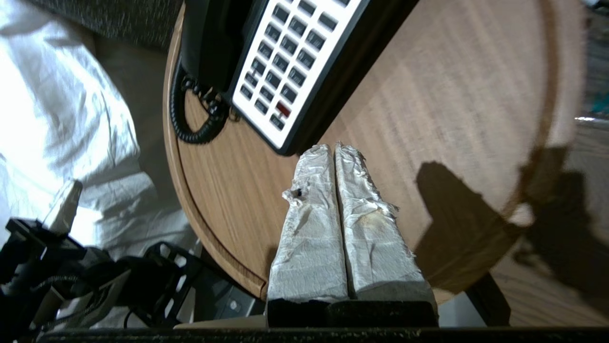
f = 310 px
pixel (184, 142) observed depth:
36.1 cm
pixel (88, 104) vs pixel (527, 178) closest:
pixel (527, 178)
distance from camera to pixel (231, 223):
35.0 cm
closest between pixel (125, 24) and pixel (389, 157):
pixel (389, 157)
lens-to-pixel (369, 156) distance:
24.9 cm
